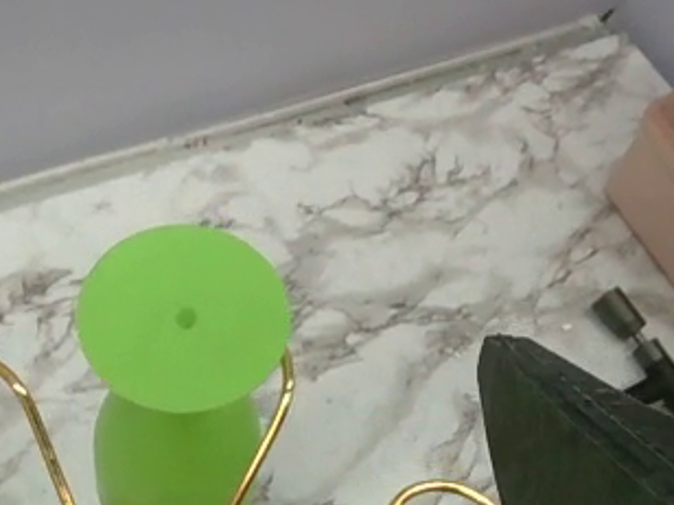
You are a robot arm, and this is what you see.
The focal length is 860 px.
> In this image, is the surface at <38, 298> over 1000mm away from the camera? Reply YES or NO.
NO.
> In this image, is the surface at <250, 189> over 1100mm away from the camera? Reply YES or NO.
NO.
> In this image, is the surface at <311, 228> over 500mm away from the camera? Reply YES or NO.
YES.
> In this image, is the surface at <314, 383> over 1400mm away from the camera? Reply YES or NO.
NO.
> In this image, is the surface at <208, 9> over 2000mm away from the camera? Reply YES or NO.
NO.
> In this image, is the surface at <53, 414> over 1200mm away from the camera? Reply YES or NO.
NO.
